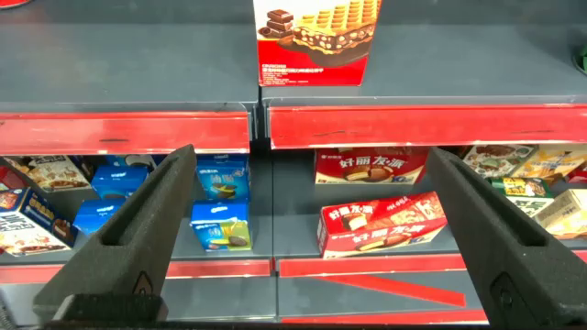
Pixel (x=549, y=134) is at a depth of 10.9 inches.
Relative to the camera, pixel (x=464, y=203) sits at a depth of 3.8 inches.
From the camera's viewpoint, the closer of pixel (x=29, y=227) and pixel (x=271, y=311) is pixel (x=29, y=227).
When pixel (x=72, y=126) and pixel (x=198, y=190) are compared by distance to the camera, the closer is pixel (x=72, y=126).
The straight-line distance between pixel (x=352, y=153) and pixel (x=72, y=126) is 17.5 inches.
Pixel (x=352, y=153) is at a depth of 22.8 inches.
